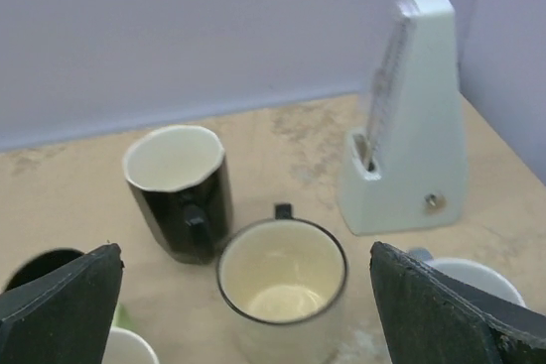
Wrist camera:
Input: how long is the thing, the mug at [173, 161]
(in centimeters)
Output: 12.5
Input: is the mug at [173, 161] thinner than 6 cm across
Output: no
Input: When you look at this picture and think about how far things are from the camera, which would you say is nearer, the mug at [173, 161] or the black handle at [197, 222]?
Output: black handle
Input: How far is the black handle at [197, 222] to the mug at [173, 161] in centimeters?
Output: 8.8
